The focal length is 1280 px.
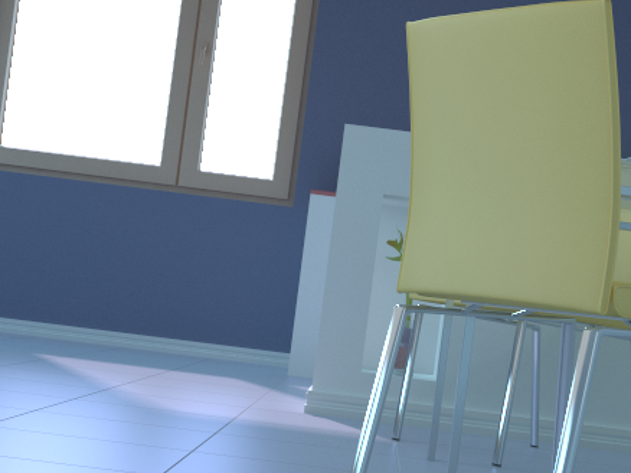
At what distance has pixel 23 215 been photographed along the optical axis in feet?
19.0

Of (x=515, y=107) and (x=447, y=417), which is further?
(x=447, y=417)

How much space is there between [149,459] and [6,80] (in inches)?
157

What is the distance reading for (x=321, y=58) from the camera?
5765 millimetres

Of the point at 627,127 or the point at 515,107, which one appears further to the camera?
the point at 627,127

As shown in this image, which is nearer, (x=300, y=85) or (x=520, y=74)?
(x=520, y=74)

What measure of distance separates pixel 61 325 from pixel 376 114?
1.69m

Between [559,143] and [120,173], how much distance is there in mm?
4432

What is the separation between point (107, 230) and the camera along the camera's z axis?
577 centimetres

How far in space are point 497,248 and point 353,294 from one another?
1.90m

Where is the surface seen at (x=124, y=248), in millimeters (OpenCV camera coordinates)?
(-849, 57, 5757)

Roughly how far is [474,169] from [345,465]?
3.12 feet

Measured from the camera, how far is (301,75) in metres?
5.81

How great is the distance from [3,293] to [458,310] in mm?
4252

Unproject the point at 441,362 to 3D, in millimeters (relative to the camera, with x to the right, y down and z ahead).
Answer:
(268, 268, 2693)

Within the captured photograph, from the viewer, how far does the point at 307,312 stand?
5104 millimetres

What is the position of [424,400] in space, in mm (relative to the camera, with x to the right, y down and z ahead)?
(298, 448, 3477)

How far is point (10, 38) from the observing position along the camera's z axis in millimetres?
5883

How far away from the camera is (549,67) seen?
5.09 ft

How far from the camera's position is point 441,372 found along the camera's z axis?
8.83 ft

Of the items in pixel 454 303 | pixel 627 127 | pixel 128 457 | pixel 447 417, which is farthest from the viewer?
pixel 627 127

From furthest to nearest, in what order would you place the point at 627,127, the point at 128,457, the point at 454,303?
1. the point at 627,127
2. the point at 454,303
3. the point at 128,457

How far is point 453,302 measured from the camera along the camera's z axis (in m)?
2.70
